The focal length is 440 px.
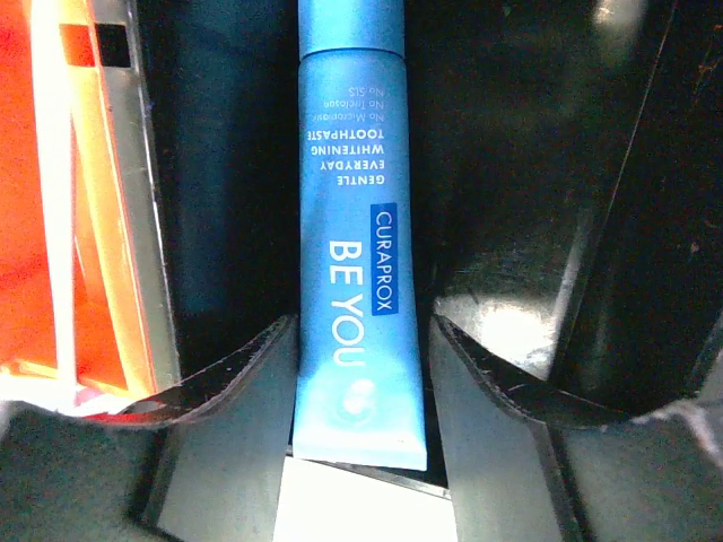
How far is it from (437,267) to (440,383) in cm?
4.6

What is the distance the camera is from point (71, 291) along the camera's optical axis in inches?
6.67

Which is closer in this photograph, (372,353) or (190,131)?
(190,131)

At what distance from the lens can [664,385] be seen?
0.309 feet

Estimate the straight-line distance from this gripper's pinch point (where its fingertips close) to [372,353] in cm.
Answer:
2.6

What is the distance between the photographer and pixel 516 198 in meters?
0.139

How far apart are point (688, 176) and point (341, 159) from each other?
82 millimetres

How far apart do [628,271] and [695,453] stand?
0.103 m

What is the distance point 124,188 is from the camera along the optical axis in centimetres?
8.6

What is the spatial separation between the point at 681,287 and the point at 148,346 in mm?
120

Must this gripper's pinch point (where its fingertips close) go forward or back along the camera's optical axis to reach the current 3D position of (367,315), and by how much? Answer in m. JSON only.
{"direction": "back", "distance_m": 0.027}

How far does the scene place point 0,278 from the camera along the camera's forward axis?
0.192 m

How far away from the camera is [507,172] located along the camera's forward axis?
136 mm

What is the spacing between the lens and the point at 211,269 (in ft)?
0.357

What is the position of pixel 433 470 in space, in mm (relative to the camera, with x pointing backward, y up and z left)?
(-152, -68, -23)

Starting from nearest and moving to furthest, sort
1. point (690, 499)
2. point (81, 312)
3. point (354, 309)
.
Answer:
point (690, 499) < point (354, 309) < point (81, 312)

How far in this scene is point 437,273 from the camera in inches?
6.11

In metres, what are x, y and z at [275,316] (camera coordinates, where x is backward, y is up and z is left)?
(-0.143, -0.014, 0.030)

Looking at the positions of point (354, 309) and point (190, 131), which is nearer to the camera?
point (190, 131)

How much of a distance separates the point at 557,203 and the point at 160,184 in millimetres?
111

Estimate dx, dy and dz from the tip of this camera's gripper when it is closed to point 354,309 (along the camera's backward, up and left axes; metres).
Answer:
(0.027, 0.007, 0.002)

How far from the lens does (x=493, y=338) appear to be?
0.158 metres

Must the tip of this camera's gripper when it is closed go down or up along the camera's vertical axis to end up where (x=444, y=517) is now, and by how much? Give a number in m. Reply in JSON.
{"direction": "down", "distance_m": 0.094}

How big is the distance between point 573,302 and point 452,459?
71mm

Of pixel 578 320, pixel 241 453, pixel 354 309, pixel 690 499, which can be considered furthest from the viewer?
pixel 578 320

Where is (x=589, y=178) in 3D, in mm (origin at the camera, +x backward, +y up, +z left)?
(-130, 28, -66)

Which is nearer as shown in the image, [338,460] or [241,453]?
[241,453]
